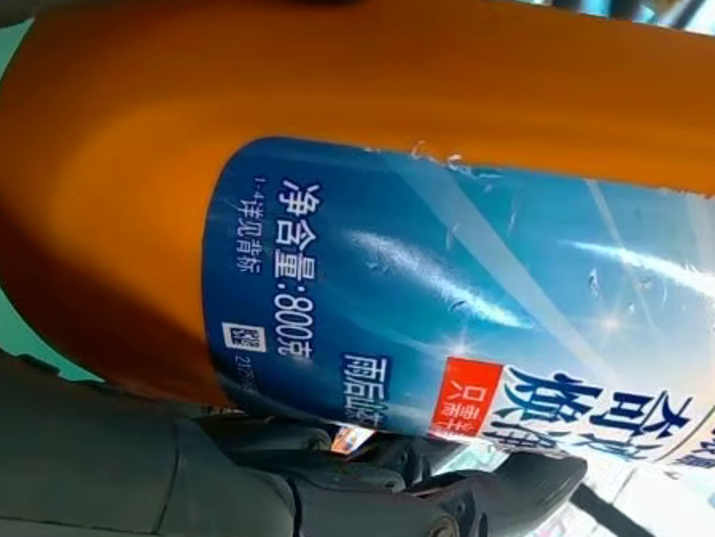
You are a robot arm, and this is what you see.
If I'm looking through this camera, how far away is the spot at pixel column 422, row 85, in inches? 3.7 in.
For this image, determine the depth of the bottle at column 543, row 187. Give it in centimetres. 8.9 cm.
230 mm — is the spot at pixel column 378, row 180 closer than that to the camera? Yep.
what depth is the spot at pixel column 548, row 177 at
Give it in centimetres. 8.9 cm.
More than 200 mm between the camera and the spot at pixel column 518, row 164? Nope.
